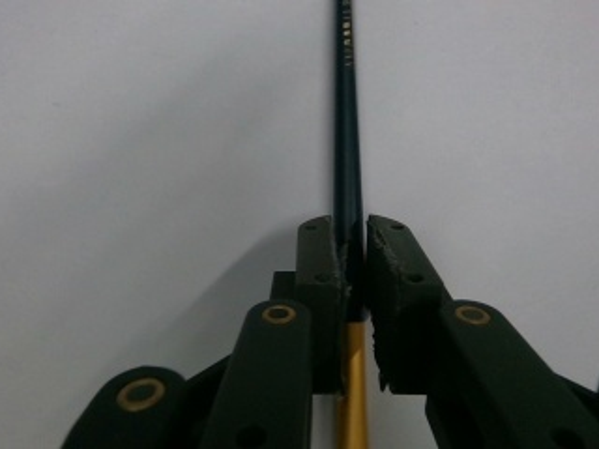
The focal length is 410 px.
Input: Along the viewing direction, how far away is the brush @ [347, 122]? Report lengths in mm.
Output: 114 mm.
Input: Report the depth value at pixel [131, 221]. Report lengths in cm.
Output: 11.3 cm.
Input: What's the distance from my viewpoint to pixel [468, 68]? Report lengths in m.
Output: 0.124 m.
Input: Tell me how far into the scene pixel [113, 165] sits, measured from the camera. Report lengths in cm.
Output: 11.6 cm.
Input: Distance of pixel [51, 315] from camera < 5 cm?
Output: No.
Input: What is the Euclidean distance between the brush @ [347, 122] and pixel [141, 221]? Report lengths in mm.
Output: 63 mm.
